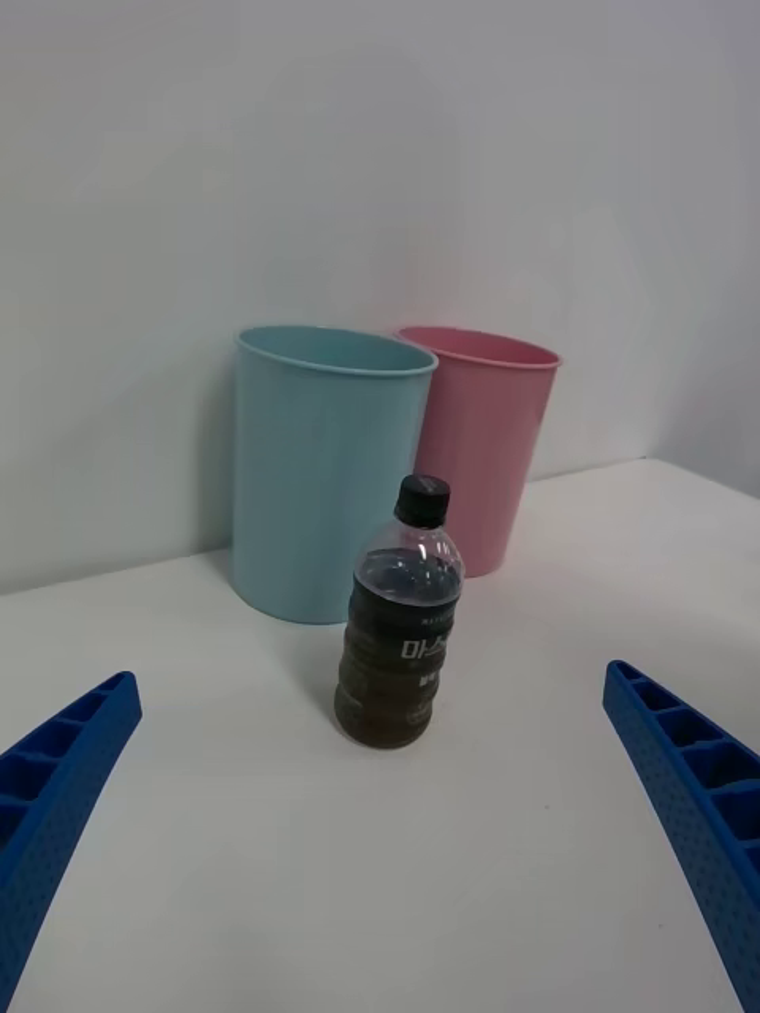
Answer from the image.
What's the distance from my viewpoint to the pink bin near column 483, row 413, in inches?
Roughly 21.6 in.
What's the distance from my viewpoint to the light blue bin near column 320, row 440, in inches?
Roughly 18.0 in.
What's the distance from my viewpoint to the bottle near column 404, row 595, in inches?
Roughly 14.4 in.
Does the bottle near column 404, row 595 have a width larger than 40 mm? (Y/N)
Y.
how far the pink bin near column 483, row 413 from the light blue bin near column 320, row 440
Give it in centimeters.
Around 16.7 cm, point to point.
